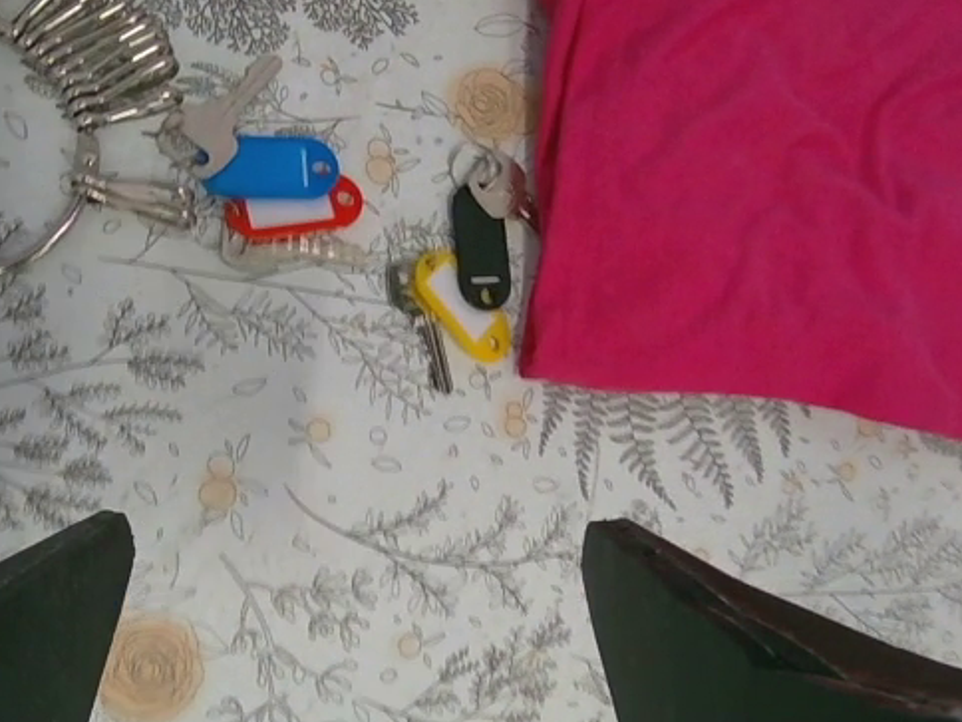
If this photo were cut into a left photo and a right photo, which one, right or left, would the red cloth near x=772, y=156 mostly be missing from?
left

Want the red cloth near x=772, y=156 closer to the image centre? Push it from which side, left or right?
right

